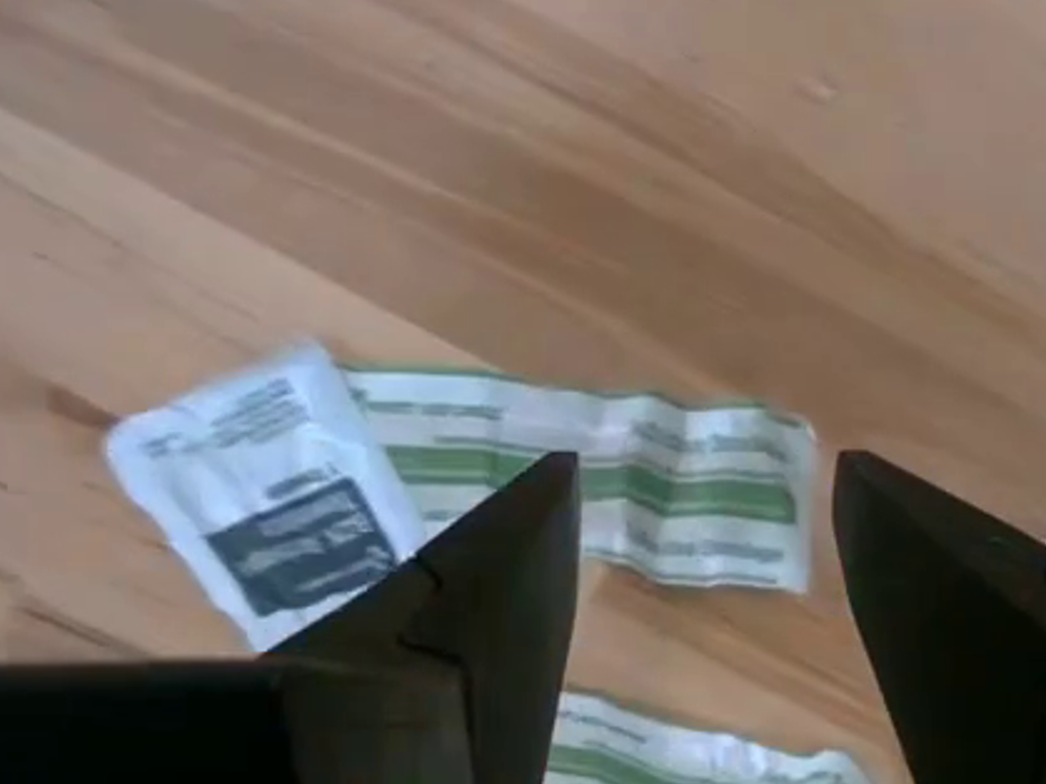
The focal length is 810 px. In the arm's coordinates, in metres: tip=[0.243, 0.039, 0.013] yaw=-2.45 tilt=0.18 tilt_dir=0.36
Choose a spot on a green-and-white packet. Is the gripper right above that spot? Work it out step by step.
Green-and-white packet: at (695, 470)
Spot straight below the gripper: (730, 406)
Error right in the image ~ -0.006 m
Error up in the image ~ -0.012 m
Image right, in the arm's axes = (cos(yaw), sin(yaw)) = (cos(-2.45), sin(-2.45)) = (-0.770, -0.638)
Image up, in the arm's axes = (-sin(yaw), cos(yaw)) = (0.638, -0.770)
Move = error right * image right + error up * image up = -0.006 * (-0.770, -0.638) + (-0.012) * (0.638, -0.770) = (-0.003, 0.013) m
New position = tip + move = (0.243, 0.039) + (-0.003, 0.013) = (0.240, 0.052) m
Length of the move = sqrt((-0.003)**2 + 0.013**2) = 0.013 m
Lined up (within 0.02 m)? 0.013 < 0.02, so yes
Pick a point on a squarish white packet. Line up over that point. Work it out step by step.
Squarish white packet: at (253, 465)
Spot straight below the gripper: (730, 406)
Error right in the image ~ -0.086 m
Error up in the image ~ -0.014 m
Image right, in the arm's axes = (cos(yaw), sin(yaw)) = (cos(-2.45), sin(-2.45)) = (-0.770, -0.638)
Image up, in the arm's axes = (-sin(yaw), cos(yaw)) = (0.638, -0.770)
Move = error right * image right + error up * image up = -0.086 * (-0.770, -0.638) + (-0.014) * (0.638, -0.770) = (0.057, 0.066) m
New position = tip + move = (0.243, 0.039) + (0.057, 0.066) = (0.300, 0.105) m
Length of the move = sqrt(0.057**2 + 0.066**2) = 0.087 m
Lined up before moving (within 0.02 m)? 0.087 >= 0.02, so no
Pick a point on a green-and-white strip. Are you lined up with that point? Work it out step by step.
Green-and-white strip: at (622, 752)
Spot straight below the gripper: (730, 406)
Error right in the image ~ -0.018 m
Error up in the image ~ -0.072 m
Image right, in the arm's axes = (cos(yaw), sin(yaw)) = (cos(-2.45), sin(-2.45)) = (-0.770, -0.638)
Image up, in the arm's axes = (-sin(yaw), cos(yaw)) = (0.638, -0.770)
Move = error right * image right + error up * image up = -0.018 * (-0.770, -0.638) + (-0.072) * (0.638, -0.770) = (-0.032, 0.067) m
New position = tip + move = (0.243, 0.039) + (-0.032, 0.067) = (0.211, 0.106) m
Length of the move = sqrt((-0.032)**2 + 0.067**2) = 0.074 m
Lined up (within 0.02 m)? 0.074 >= 0.02, so no
